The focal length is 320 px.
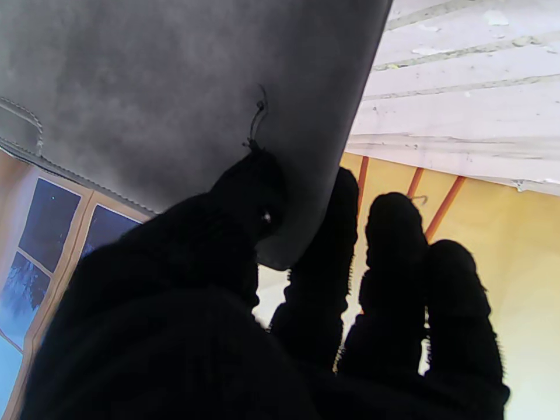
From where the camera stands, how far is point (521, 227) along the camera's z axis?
452mm

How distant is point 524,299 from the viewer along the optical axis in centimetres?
42.3

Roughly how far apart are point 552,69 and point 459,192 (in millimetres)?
308

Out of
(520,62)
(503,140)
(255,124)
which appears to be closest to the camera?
(255,124)

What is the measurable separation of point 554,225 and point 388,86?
0.34m

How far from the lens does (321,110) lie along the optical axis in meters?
0.11

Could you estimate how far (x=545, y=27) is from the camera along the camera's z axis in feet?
0.59

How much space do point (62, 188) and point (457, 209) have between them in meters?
0.94

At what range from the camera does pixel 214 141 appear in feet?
0.41

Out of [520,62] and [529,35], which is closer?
[529,35]

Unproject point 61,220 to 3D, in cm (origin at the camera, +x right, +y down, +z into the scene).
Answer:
(-57.8, 2.7, 83.0)

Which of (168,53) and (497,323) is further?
(497,323)

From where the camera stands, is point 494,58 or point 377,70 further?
point 377,70

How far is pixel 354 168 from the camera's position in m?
0.57

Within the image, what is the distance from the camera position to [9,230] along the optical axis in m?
0.93

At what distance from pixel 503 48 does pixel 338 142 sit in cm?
17.7

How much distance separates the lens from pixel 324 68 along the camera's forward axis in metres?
0.11

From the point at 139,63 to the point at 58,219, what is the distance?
88.8 centimetres

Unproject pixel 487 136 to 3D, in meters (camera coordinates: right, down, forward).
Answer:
(0.221, -0.078, 0.340)

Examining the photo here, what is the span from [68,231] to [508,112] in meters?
0.93

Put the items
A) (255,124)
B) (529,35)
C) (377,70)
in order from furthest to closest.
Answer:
(377,70) > (529,35) > (255,124)

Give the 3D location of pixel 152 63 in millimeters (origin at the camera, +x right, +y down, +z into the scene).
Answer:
(-53, -60, 131)

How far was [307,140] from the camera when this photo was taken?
4.47 inches
